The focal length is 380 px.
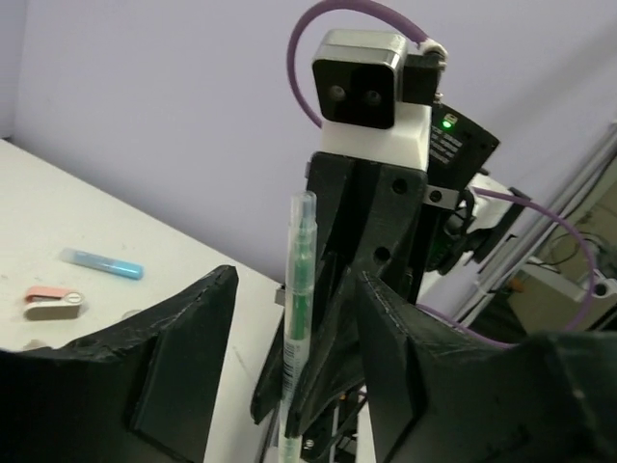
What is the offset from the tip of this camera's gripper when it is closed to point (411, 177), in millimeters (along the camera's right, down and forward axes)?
(53, -43, 25)

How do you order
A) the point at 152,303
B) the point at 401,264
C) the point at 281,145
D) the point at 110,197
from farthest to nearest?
the point at 110,197 → the point at 281,145 → the point at 152,303 → the point at 401,264

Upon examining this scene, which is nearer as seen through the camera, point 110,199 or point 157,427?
point 157,427

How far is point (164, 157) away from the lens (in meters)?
0.752

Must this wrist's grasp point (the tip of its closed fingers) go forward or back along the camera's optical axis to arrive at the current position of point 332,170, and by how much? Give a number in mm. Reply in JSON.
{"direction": "forward", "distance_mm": 36}

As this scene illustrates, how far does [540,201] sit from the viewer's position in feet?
2.218

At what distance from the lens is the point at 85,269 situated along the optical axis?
1.875 ft

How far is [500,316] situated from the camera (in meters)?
3.103

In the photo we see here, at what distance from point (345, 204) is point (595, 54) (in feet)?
2.071

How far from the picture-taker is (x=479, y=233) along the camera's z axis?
50.6cm

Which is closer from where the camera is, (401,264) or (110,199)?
(401,264)

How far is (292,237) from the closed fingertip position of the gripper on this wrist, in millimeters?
30

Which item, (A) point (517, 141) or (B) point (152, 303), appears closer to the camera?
(B) point (152, 303)

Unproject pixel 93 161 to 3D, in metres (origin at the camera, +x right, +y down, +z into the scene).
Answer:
(-0.445, -0.152, 0.778)

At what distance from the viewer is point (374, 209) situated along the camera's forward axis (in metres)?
0.176

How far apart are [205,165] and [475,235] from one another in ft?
1.669

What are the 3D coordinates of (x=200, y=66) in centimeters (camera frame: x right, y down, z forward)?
(-19.4, -30.1, 67.2)

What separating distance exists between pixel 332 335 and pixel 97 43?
2.510 feet

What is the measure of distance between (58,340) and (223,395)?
216 mm

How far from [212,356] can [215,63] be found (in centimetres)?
65.7

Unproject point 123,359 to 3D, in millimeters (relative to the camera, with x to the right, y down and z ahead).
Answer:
(-31, 21, 64)

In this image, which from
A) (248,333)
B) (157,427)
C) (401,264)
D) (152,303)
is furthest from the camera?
(248,333)

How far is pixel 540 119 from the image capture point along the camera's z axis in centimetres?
62.3

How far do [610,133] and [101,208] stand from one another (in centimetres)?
89.6

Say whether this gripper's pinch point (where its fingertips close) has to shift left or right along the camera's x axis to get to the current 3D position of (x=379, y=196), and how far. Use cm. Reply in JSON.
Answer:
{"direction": "right", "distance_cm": 3.9}

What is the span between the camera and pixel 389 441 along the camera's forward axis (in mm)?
86

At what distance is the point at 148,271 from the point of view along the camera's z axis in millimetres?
632
